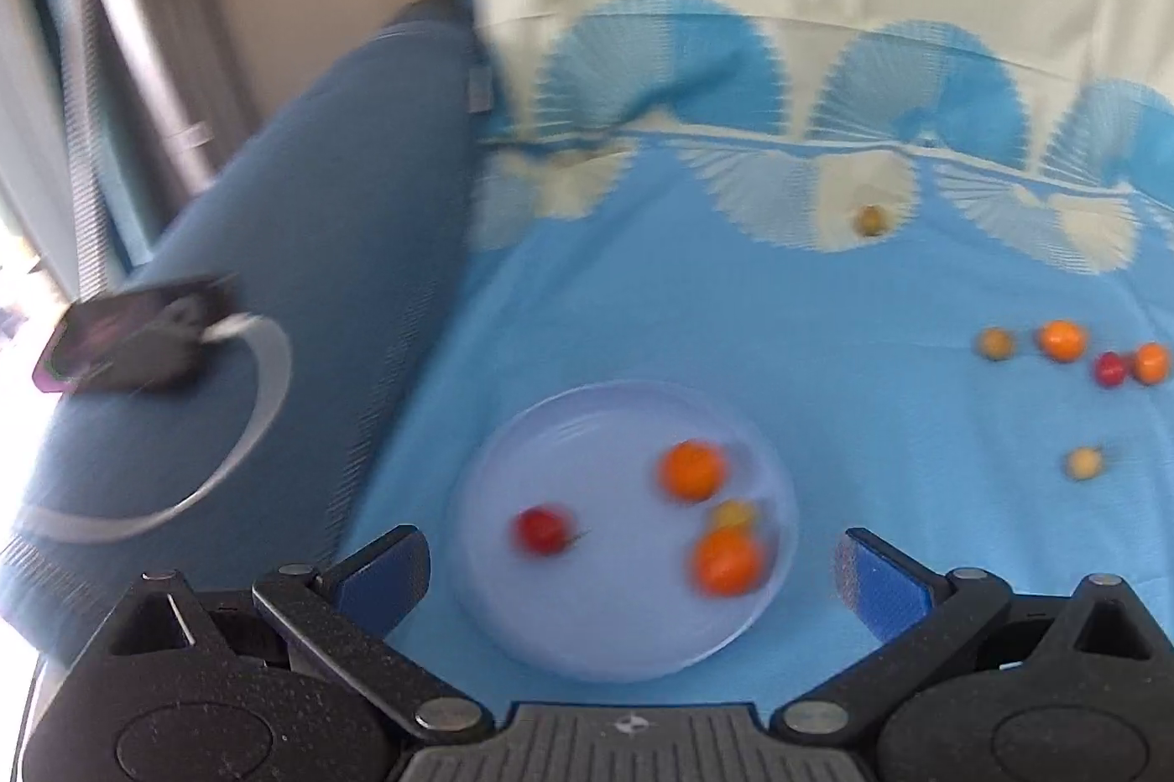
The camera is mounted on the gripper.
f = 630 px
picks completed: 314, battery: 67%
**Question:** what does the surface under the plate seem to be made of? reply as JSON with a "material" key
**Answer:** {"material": "fabric"}

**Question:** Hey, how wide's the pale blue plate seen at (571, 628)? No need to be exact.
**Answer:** Roughly 19 cm

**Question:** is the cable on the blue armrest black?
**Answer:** No, it's white.

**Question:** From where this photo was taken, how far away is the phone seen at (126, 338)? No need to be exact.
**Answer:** Roughly 25 cm

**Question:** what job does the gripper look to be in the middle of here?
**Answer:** It looks like small round fruits are being picked up off the blue cloth and put on a plate.

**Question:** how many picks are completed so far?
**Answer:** 314 picks

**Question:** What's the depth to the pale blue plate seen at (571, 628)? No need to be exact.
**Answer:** Roughly 32 cm

